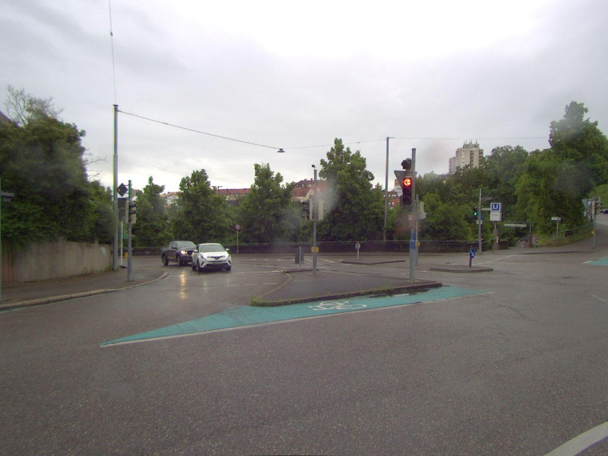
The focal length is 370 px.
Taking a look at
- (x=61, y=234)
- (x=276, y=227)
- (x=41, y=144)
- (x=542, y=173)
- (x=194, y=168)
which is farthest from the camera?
(x=194, y=168)

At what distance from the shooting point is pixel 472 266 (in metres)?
15.4

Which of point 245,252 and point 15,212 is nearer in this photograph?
point 15,212

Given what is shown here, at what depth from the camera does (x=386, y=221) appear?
31.7m

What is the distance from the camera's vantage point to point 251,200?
39.8 meters

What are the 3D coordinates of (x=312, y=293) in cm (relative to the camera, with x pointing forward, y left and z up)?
(888, -19, -150)

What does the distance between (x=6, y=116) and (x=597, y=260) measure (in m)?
24.6

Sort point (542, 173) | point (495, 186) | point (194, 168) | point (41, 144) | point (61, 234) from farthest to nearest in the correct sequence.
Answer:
point (495, 186)
point (194, 168)
point (542, 173)
point (61, 234)
point (41, 144)

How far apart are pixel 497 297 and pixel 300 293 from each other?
15.3 ft

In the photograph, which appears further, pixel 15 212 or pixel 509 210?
pixel 509 210

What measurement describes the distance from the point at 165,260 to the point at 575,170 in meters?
35.4

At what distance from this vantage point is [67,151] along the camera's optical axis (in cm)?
1456

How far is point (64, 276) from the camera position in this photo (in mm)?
14622

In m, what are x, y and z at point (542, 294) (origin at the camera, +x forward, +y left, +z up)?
(9.26, -5.82, -1.57)

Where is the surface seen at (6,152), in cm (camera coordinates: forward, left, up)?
(1204, 975, 239)

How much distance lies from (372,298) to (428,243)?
72.3 feet

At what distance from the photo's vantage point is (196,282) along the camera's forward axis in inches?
523

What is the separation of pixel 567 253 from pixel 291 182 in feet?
84.0

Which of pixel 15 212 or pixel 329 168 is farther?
pixel 329 168

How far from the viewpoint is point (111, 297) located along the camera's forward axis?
9.77 meters

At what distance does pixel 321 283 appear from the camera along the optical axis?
1091 centimetres

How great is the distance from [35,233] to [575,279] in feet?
61.2

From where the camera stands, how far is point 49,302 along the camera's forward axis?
9215 millimetres
